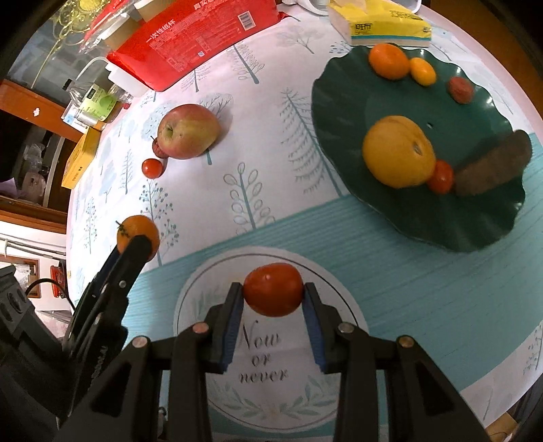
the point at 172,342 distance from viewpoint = 71 millimeters
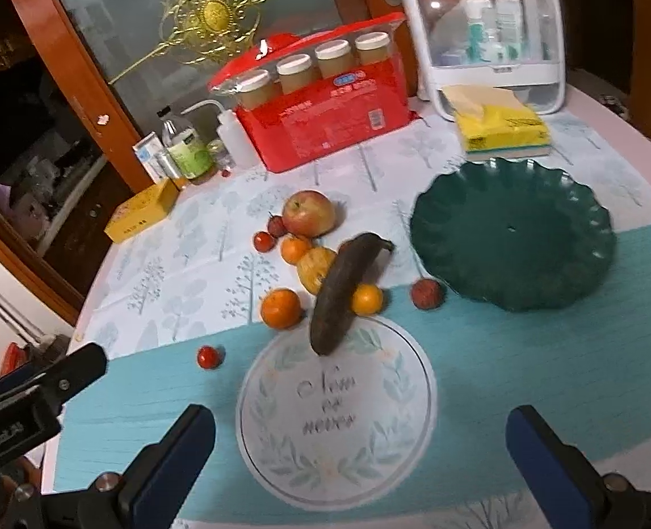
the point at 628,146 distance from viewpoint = 390 millimeters
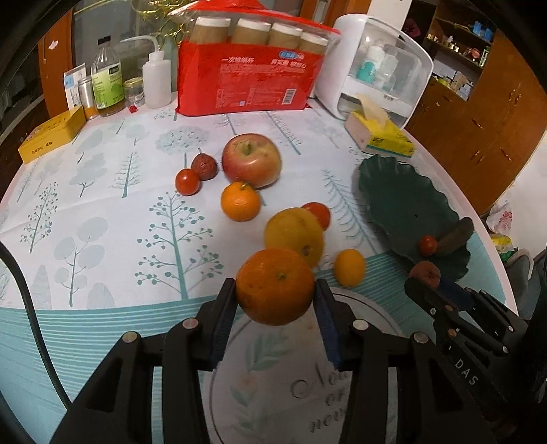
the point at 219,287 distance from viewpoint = 173 millimeters
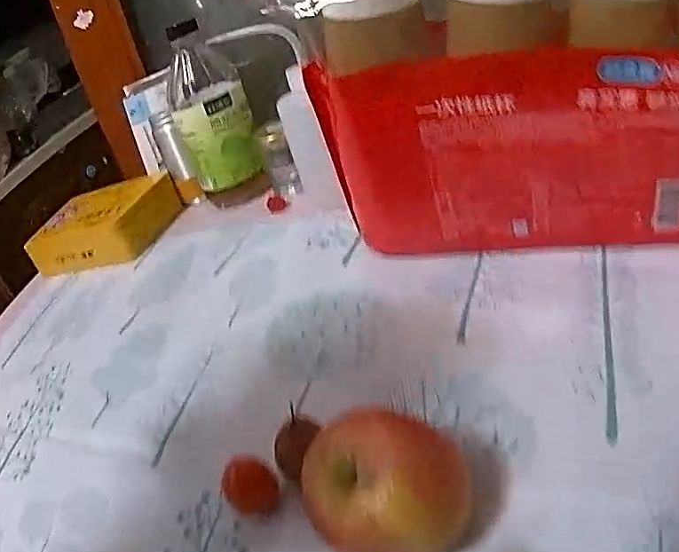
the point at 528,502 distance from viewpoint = 211 millimeters
